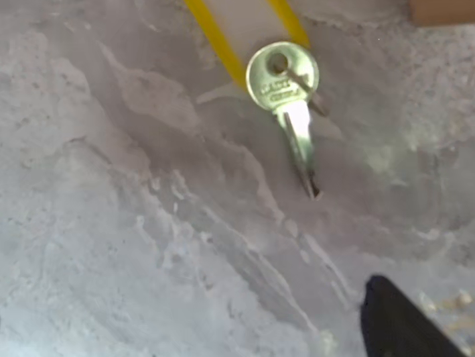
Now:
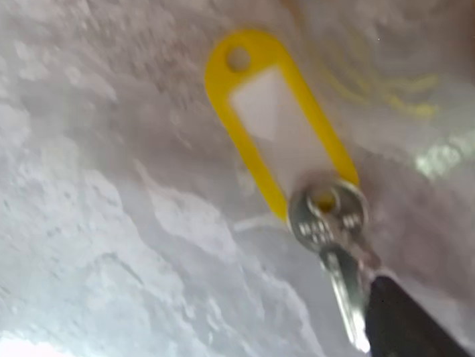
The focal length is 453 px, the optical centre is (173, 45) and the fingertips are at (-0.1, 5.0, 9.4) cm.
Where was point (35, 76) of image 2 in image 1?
out of view
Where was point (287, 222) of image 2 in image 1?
[247, 88]
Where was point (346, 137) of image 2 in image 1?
[297, 9]
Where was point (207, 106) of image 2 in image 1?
out of view
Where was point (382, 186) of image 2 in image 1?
[327, 50]
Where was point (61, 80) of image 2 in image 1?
out of view
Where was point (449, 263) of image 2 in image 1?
[383, 113]
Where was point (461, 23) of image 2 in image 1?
out of view
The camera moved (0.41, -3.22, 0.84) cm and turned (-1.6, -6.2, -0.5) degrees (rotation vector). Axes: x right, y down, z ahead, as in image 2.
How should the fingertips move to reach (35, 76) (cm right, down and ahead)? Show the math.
Match in image 1: out of view, so can't triangulate
Depth ≈ 12.8 cm
Right of the camera = (x − centre x) × depth ÷ focal length = (35 − 173) × 12.8 ÷ 453 = -3.9 cm
Down from the camera = (y − centre y) × depth ÷ focal length = (76 − 45) × 12.8 ÷ 453 = 0.9 cm
From the fingertips = (right, down, depth) − fingertips = (-3.9, 0.9, 12.8) − (-0.1, 5.0, 9.4) = (-3.8, -4.1, 3.4) cm
Between the fingers? no
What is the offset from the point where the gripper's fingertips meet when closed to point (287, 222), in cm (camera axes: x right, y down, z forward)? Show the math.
Match in image 1: (247, 88)
Lens distortion: small
With the camera's turn undone = (247, 88) rotated by (1.6, 6.2, 0.5) degrees = (298, 77)
Disparity in y = 77 − 222 = -145 px
Pixels from centre = 77 − 45 = 32 px
Depth = (focal length × move down − pixels from centre × move ahead) ÷ disparity = (453 × (-3.22) − 32 × 0.84) ÷ (-145) = (-1458.66 − 26.88) ÷ (-145) = -1485.54 ÷ (-145) = 10.2 cm
Right of the camera ≈ 2.6 cm
Down from the camera ≈ 3.8 cm
From the fingertips = (right, down, depth) − fingertips = (2.6, 3.8, 10.2) − (-0.1, 5.0, 9.4) = (2.7, -1.2, 0.8) cm
Between the fingers? maybe
